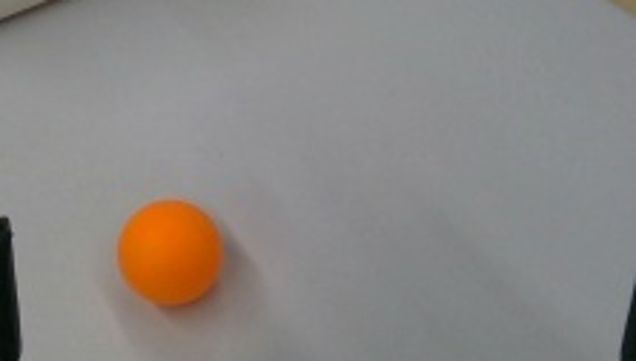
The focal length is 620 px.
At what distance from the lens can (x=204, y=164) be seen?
0.282 metres

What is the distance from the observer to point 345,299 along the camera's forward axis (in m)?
0.245

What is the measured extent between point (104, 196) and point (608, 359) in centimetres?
21.1

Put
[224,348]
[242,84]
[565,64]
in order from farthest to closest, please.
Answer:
[565,64], [242,84], [224,348]

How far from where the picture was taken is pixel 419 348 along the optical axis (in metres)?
0.235

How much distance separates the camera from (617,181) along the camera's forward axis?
28.8cm

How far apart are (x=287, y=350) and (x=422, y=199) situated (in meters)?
0.091

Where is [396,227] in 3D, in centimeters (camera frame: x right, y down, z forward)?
(3.2, 2.0, 26.7)

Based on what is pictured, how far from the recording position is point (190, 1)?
35.3 centimetres

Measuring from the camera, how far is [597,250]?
0.265 meters

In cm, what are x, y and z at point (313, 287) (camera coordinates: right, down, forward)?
(-0.2, 4.3, 24.7)

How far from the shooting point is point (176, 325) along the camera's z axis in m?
0.234

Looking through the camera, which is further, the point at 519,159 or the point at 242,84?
the point at 242,84

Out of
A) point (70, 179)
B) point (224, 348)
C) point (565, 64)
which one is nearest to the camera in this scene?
point (224, 348)

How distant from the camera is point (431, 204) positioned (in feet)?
0.903

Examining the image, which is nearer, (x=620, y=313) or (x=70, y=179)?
(x=620, y=313)

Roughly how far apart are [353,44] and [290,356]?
17.7 cm

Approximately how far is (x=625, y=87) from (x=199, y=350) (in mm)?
246

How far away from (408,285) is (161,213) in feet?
0.330

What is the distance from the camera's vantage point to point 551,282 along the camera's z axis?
25.5cm

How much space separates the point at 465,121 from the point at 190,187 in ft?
0.442

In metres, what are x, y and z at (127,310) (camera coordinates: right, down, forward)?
(-0.075, 0.051, 0.236)
